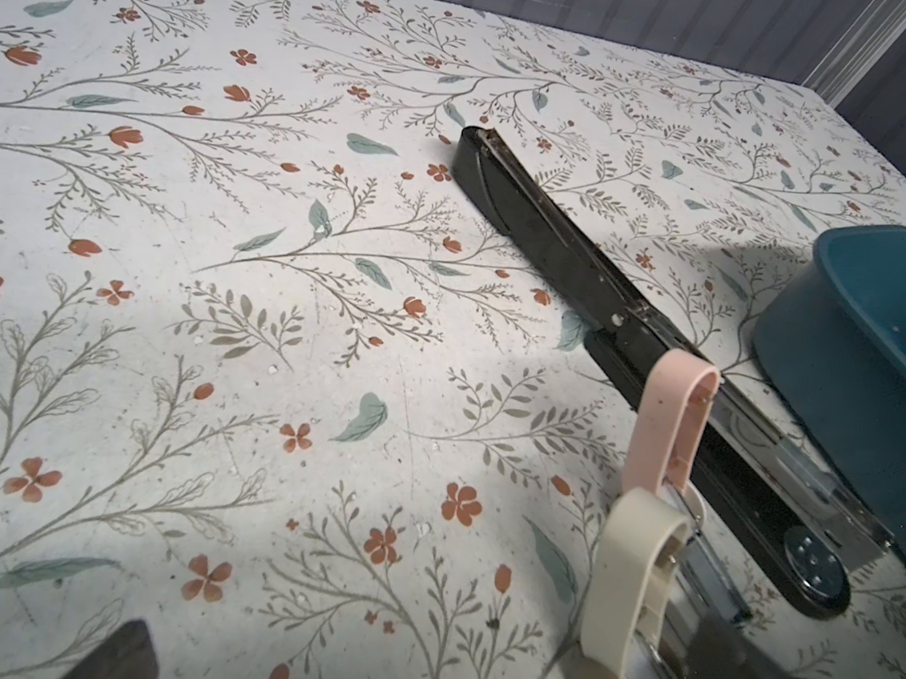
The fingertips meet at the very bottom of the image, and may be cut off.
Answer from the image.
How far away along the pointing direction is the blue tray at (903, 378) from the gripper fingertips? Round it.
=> approx. 15 cm
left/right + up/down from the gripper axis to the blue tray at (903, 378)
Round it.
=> 22 cm right; 4 cm down
